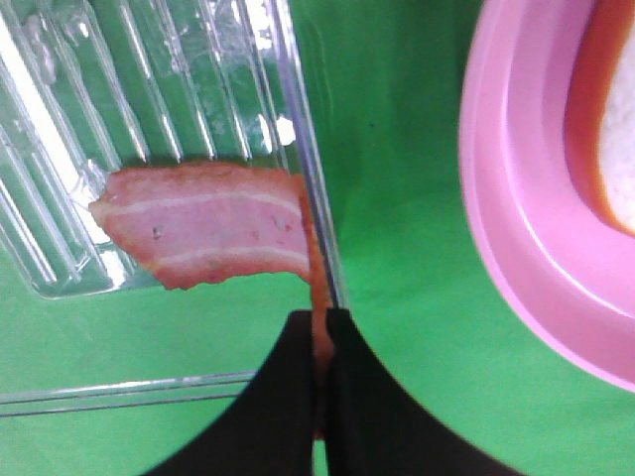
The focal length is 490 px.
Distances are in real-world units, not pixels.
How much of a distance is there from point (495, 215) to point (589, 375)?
0.349 ft

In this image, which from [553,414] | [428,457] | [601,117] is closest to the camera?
[428,457]

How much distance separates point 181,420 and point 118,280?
0.274 feet

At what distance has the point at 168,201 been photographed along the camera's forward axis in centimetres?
16.7

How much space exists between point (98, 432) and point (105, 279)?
0.321 feet

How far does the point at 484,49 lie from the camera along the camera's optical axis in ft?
0.36

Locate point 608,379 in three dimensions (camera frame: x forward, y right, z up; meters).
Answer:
(0.157, 0.093, -0.052)

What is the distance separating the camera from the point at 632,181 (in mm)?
133

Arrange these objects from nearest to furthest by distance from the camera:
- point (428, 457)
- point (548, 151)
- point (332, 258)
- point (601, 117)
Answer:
point (428, 457) < point (601, 117) < point (548, 151) < point (332, 258)

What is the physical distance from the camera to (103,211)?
0.17 meters

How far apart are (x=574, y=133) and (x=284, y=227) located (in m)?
0.09

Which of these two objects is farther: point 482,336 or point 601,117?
point 482,336

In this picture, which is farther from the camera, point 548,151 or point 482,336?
point 482,336

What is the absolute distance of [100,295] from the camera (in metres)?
0.20

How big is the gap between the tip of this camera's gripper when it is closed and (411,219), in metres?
0.07

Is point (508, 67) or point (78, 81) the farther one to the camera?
point (78, 81)

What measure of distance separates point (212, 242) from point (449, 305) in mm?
92

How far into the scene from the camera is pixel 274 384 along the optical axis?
84 millimetres

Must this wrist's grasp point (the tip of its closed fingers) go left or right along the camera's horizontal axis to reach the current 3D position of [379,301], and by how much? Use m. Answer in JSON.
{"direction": "right", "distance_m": 0.025}

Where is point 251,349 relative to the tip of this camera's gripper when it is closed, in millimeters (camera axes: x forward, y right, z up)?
(84, -27, -24)

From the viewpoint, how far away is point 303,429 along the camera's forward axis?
7.1cm

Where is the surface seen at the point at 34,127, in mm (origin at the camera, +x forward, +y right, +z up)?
(160, -91, 29)

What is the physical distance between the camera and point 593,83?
0.12 m

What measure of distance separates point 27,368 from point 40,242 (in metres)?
0.07

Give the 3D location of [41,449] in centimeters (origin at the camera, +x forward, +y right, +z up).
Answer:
(25.0, -13.9, -11.8)

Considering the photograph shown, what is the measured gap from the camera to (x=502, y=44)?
0.12 metres

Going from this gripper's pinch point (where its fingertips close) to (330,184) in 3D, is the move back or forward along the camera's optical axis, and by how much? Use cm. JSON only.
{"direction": "forward", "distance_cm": 4.4}
